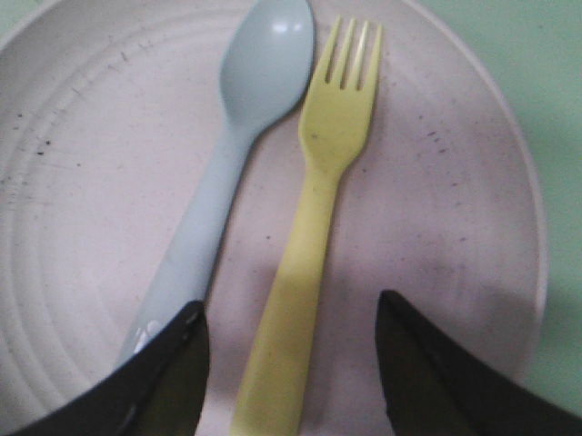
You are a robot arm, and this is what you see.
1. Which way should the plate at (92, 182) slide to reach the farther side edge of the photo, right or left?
right
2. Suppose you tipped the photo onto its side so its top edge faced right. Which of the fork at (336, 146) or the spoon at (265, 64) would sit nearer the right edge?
the spoon
